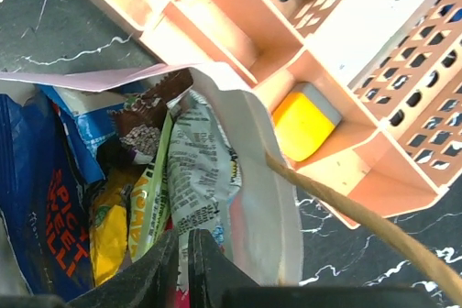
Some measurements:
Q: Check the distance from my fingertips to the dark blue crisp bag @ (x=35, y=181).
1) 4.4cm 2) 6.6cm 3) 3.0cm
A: 2
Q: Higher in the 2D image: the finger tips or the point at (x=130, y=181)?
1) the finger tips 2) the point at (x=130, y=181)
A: 2
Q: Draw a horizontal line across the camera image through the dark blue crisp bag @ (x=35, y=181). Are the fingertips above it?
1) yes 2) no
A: 2
